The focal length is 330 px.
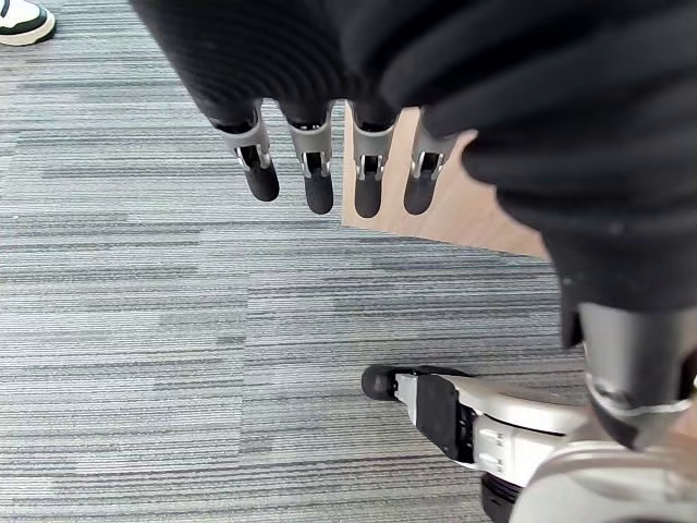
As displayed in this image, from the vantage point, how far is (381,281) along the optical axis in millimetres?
603

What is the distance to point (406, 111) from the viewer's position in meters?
0.31

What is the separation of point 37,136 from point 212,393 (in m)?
0.64

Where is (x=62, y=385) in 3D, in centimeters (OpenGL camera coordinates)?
(-46.9, -18.3, -52.3)

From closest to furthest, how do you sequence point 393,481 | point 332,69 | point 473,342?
point 332,69 < point 393,481 < point 473,342

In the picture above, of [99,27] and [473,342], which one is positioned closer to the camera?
[473,342]

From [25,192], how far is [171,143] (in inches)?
11.06

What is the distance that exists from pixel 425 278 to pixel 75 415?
60.7 centimetres

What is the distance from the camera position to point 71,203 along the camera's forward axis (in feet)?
2.05

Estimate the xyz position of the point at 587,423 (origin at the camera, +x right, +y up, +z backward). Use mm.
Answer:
(121, -81, -176)

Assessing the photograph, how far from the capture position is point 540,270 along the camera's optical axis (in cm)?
62.4

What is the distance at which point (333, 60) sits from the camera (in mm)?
61

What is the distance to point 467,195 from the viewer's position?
0.43 m

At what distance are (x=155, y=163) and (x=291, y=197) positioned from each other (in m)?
0.28

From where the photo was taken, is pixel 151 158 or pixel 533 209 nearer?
pixel 533 209

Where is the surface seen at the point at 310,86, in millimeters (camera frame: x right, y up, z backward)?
(-10, 37, -68)

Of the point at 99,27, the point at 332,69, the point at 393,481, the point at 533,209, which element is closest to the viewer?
the point at 332,69

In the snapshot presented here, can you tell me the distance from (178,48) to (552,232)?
3.72 inches

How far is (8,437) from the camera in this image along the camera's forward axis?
19.39 inches

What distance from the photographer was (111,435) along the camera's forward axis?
505 mm

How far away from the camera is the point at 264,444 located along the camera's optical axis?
0.51m

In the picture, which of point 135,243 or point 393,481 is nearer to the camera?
point 393,481

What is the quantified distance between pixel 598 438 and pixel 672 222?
0.14 m
